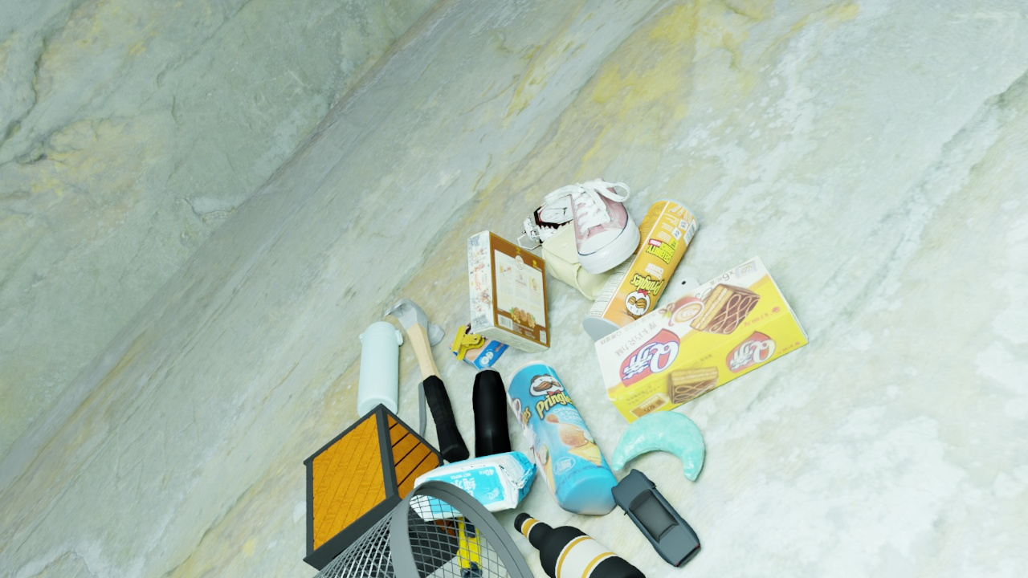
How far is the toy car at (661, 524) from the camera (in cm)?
76.3
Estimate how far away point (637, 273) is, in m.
0.977
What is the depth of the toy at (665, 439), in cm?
82.8
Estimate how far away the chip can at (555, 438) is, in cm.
90.5
